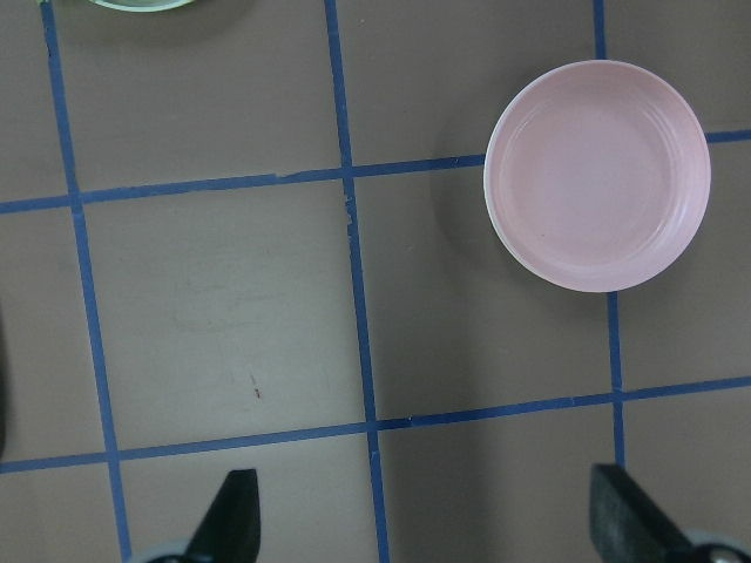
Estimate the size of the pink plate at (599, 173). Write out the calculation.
Real size ≈ 20.2 cm
Edges: (597, 61), (597, 291)
Apparent size = 291 − 61 = 230 px
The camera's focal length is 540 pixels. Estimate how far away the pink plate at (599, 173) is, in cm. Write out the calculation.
Depth = focal length × real size / apparent size = 540 × 20.2 / 230 = 47.4 cm
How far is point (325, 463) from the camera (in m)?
0.523
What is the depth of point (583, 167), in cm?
50.4
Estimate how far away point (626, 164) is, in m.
0.505
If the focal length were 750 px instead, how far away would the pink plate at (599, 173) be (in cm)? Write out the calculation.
Depth = focal length × real size / apparent size = 750 × 20.2 / 230 = 65.9 cm
